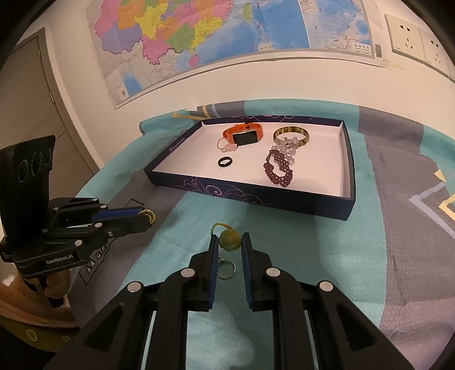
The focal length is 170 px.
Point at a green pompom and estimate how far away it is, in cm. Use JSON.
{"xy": [229, 238], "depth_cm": 12.3}
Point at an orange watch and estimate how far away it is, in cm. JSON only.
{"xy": [242, 134], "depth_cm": 27.7}
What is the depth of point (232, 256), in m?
0.158
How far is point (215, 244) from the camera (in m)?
0.108
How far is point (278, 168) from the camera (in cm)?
22.7
